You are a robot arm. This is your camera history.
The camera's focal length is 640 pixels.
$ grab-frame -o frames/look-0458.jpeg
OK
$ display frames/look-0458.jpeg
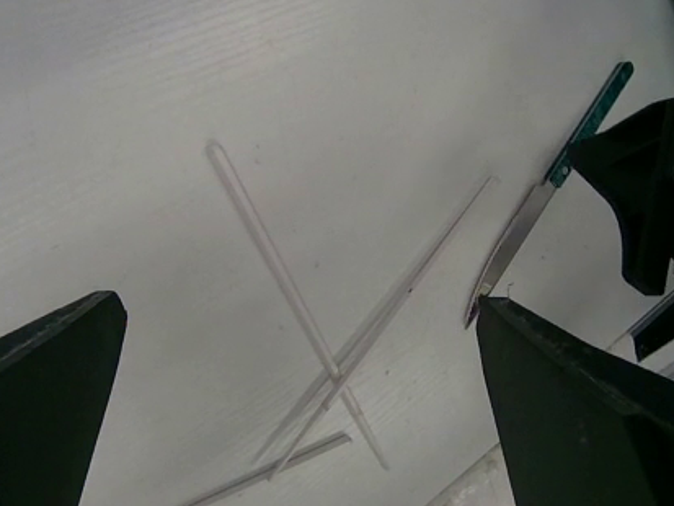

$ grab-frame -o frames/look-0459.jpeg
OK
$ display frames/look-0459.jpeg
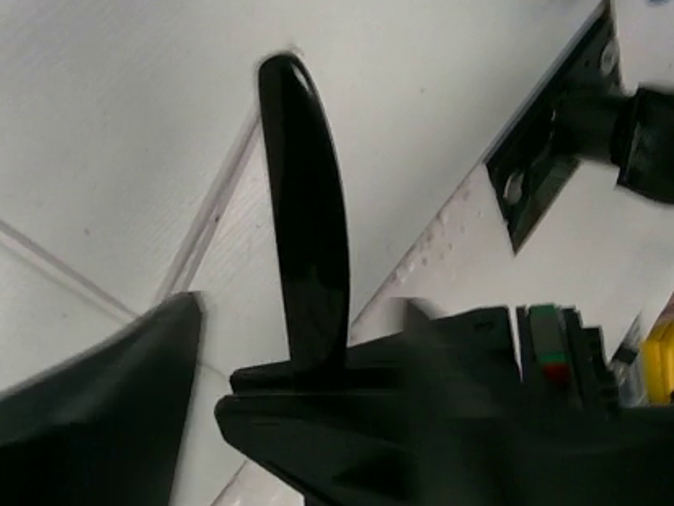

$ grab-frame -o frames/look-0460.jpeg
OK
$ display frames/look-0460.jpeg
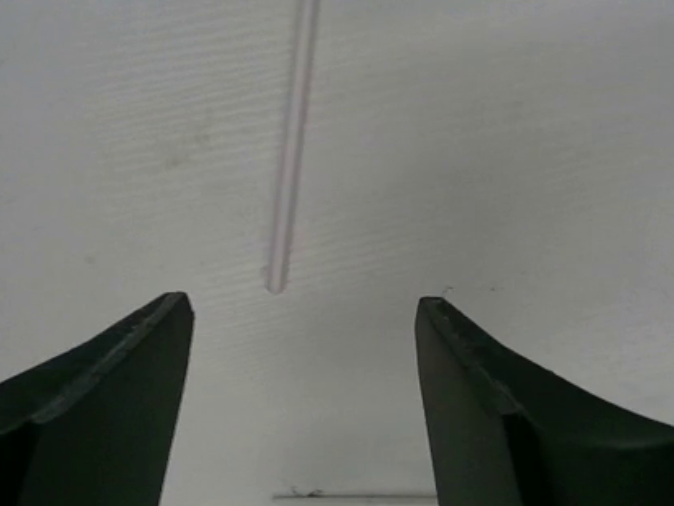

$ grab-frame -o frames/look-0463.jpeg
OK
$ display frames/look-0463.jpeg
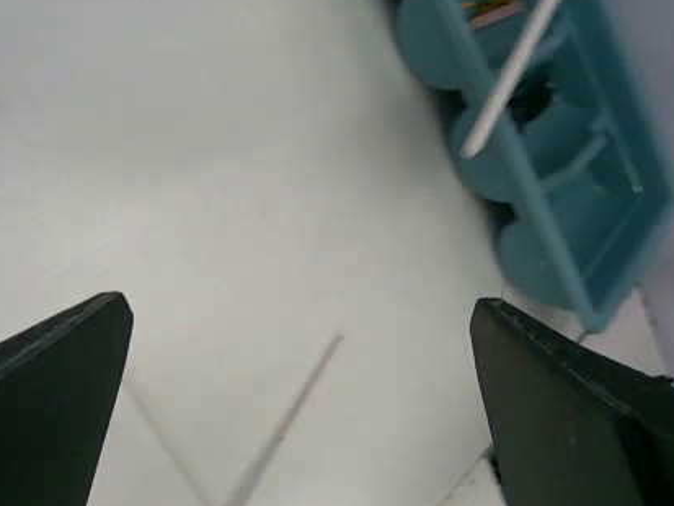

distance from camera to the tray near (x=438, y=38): 0.55 m.
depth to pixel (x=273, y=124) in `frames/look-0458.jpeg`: 0.33 m.
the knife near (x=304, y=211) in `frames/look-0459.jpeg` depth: 0.13 m.
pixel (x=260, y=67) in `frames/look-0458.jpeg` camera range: 0.32 m.
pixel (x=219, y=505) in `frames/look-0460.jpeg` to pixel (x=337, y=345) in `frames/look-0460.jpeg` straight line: 0.11 m.
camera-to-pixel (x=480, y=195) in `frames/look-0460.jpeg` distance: 0.27 m.
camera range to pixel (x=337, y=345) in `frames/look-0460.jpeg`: 0.29 m.
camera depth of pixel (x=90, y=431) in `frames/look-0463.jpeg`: 0.13 m.
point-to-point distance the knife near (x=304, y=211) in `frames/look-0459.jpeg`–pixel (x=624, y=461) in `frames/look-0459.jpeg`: 0.09 m.
